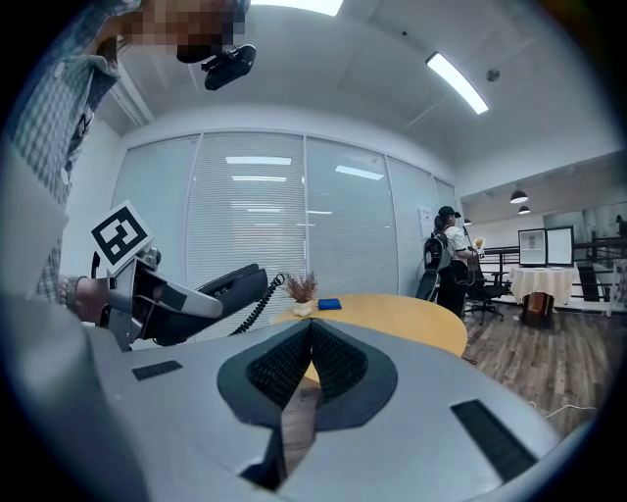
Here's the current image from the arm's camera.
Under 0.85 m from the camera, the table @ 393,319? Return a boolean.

True

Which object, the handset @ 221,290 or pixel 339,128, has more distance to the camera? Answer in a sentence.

Of the pair the handset @ 221,290 and pixel 339,128, the one farther out is pixel 339,128.

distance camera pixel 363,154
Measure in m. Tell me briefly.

Looking through the camera, pixel 363,154 is about 1.54 m away.

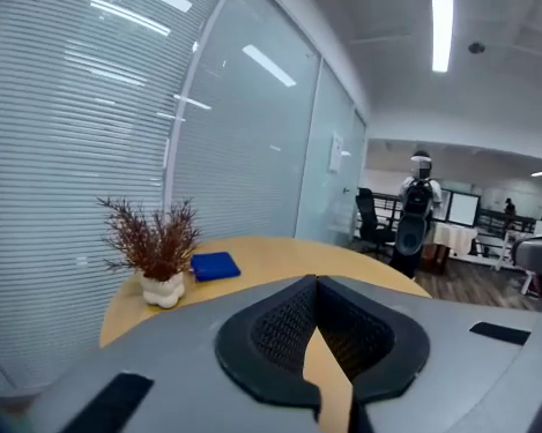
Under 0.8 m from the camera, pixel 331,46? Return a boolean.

False

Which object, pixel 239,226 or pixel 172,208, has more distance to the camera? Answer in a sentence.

Of the pair pixel 239,226 and pixel 172,208, the one farther out is pixel 239,226.

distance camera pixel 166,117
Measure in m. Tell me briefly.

Looking through the camera, pixel 166,117 is about 0.65 m away.

